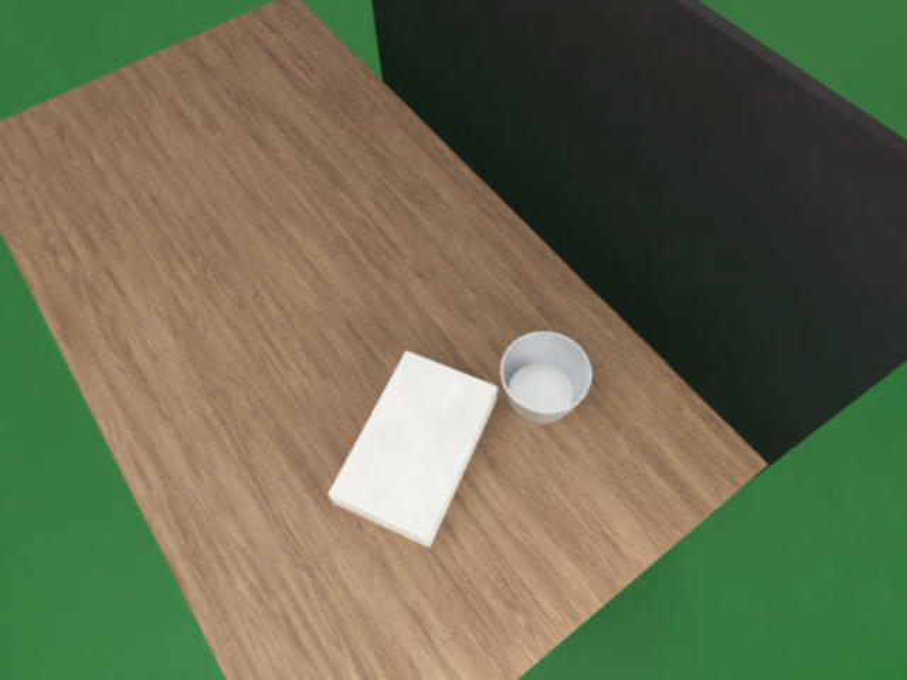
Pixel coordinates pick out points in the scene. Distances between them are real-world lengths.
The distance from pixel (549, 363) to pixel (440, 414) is 171 mm.
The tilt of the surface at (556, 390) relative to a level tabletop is 0 degrees.
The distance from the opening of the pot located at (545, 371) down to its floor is 61 mm.
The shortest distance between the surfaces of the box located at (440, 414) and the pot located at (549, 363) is 8 mm.
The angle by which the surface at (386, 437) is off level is 0 degrees.
